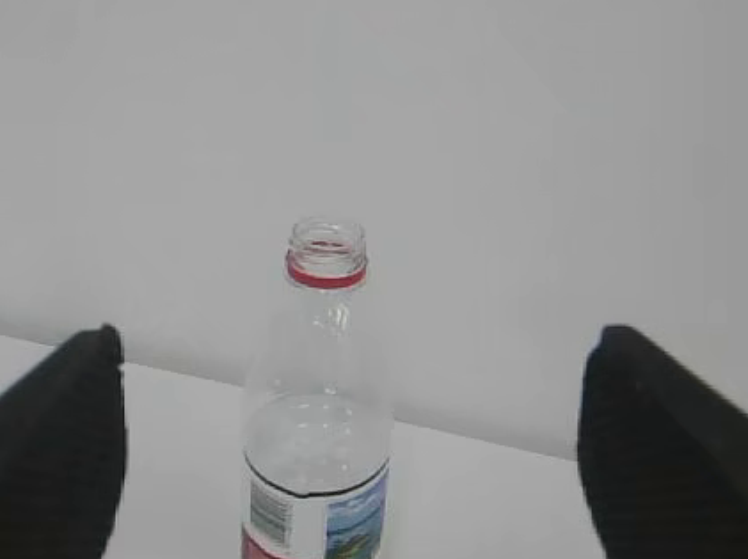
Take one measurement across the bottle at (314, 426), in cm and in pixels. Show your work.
Real size ≈ 6.1 cm
Opposite edges: (243, 425), (389, 428)
Apparent size = √((389 − 243)² + (428 − 425)²) = 146 px
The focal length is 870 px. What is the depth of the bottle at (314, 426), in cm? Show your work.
Distance from the camera = focal length × real size ÷ apparent size = 870 × 6.1 ÷ 146 = 36.3 cm
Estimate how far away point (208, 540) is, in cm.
47.1
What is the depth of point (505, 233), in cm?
53.8
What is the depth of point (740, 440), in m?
0.09
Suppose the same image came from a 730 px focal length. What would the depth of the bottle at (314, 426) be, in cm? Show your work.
Distance from the camera = focal length × real size ÷ apparent size = 730 × 6.1 ÷ 146 = 30.5 cm
